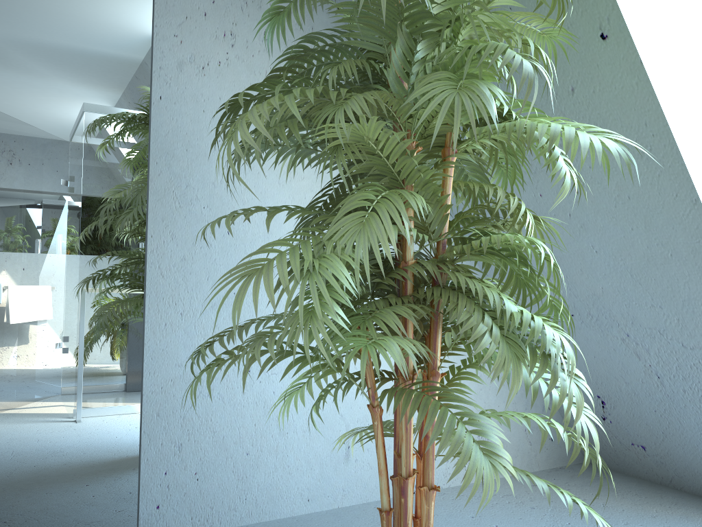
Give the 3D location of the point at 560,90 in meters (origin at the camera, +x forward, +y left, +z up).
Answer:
(1.95, -0.67, 0.56)

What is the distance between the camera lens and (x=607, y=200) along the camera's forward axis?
6.80 ft

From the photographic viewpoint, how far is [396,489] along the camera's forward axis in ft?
4.54

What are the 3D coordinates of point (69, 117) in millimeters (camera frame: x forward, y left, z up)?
(2013, 932, 482)

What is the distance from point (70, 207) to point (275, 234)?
72 centimetres

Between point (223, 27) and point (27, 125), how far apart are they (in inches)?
30.7

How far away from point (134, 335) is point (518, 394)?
182 centimetres

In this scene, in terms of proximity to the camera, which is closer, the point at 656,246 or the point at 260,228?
the point at 656,246

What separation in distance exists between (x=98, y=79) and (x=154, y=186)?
15.8 inches

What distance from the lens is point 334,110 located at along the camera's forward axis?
3.63 feet

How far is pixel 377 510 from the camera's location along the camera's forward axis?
2.41 m

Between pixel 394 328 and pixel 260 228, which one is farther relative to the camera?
pixel 260 228

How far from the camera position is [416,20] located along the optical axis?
1243 mm

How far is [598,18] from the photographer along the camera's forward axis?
172cm

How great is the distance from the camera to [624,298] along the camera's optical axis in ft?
7.49

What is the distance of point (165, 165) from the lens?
2146 millimetres

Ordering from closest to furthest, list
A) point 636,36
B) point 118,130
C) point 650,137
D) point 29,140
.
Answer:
point 636,36
point 650,137
point 29,140
point 118,130

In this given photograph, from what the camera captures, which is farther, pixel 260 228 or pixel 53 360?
pixel 260 228

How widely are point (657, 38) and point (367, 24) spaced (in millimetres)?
970

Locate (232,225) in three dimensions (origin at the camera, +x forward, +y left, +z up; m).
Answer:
(2.26, 0.44, 0.14)

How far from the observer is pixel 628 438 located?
2776mm

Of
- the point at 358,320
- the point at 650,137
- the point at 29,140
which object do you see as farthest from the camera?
the point at 29,140

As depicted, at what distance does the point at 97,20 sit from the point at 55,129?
1.34ft
